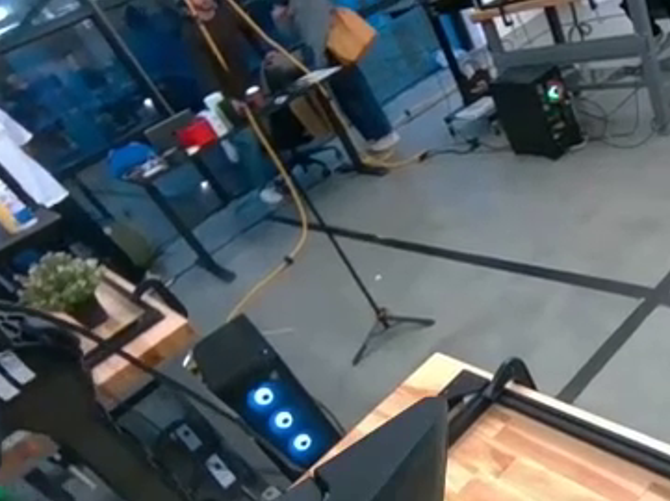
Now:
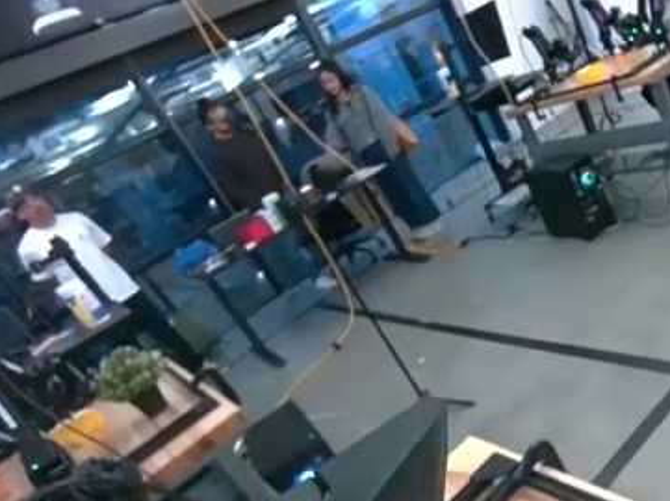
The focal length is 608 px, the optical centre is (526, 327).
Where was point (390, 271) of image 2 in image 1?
[345, 184]
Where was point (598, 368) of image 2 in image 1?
[561, 290]
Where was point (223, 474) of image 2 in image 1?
[172, 388]
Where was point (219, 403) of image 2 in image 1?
[165, 316]
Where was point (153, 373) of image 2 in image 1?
[89, 282]
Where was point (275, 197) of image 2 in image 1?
[219, 98]
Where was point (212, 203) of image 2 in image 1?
[147, 102]
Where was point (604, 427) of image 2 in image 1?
[565, 349]
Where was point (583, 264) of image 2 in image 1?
[547, 183]
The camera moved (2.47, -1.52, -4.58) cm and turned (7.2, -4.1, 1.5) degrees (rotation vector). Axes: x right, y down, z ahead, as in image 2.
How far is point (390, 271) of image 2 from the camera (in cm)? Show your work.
In image 1: (345, 184)
Lens distortion: small
Corrected for the turn = (345, 184) rotated by (-7.2, 4.1, -1.5) degrees = (392, 269)
Disparity in x = 392 - 390 = 2 px, too small to triangulate
Depth ≈ 516.4 cm
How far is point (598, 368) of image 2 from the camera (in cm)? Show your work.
In image 1: (561, 290)
Lens distortion: small
Corrected for the turn = (561, 290) rotated by (-7.2, 4.1, -1.5) degrees = (605, 365)
Disparity in x = 605 - 598 = 7 px, too small to triangulate
Depth ≈ 272.6 cm
